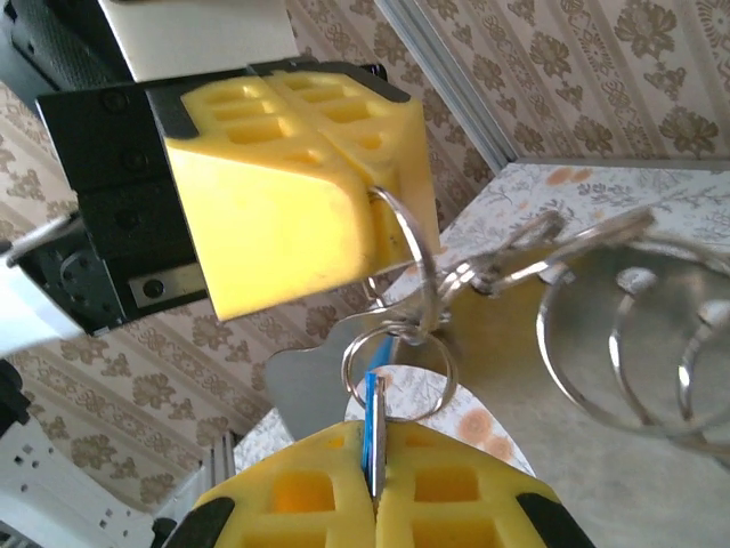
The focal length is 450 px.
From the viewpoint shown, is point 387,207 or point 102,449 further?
point 102,449

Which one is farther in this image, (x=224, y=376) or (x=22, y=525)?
(x=224, y=376)

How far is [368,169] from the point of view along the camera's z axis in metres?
0.066

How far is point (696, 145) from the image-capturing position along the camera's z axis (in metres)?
0.525

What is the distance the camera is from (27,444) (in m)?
0.367

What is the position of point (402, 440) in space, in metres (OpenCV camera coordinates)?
(0.006, 0.030, 0.081)

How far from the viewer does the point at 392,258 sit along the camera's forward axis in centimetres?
6.8

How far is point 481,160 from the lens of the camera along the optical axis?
86.1cm

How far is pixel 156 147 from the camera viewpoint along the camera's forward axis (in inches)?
4.69

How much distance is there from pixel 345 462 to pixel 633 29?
0.575 meters

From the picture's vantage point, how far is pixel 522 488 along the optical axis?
0.210 ft

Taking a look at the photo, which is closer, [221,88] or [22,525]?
[221,88]

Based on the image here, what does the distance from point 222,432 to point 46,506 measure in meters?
0.465

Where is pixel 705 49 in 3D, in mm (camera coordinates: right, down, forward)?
(332, -220, 434)

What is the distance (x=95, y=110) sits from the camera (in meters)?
0.110

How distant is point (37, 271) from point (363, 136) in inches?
8.43

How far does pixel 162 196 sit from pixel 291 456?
8.4 centimetres

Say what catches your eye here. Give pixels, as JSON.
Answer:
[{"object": "flat metal tag", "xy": [302, 388]}, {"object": "blue keys", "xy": [370, 413]}, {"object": "small ring", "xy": [424, 402]}]
